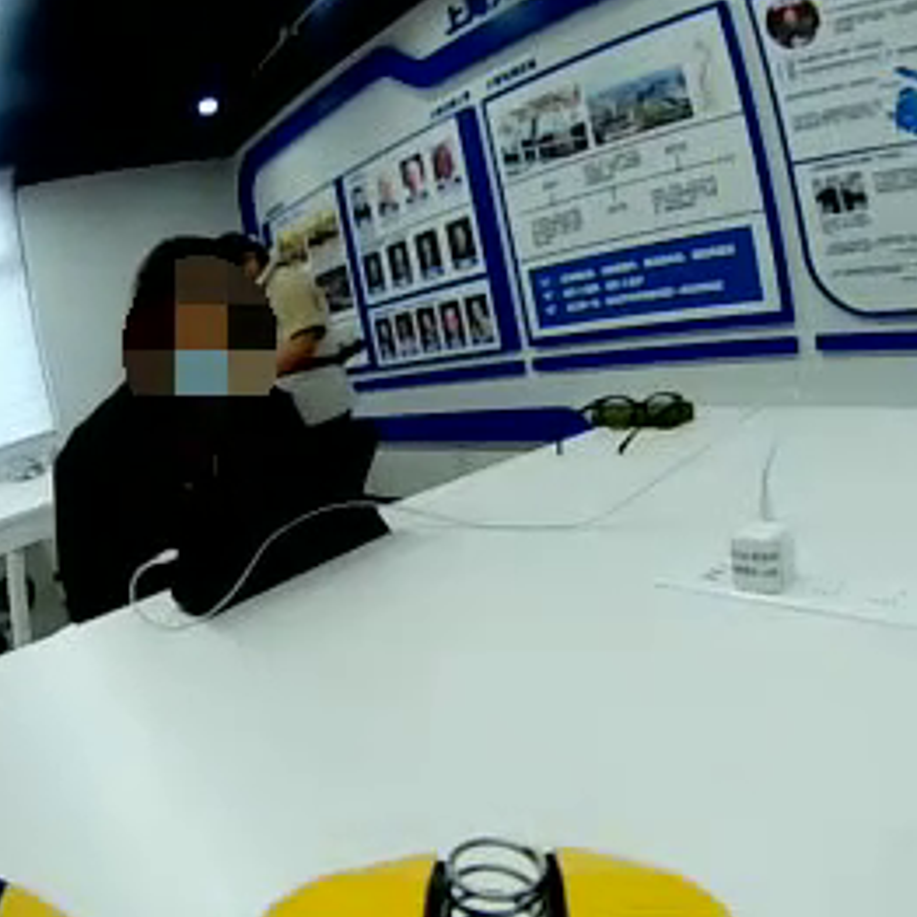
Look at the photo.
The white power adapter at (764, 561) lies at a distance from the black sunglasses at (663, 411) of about 62 centimeters.
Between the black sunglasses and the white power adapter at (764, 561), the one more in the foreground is the white power adapter.
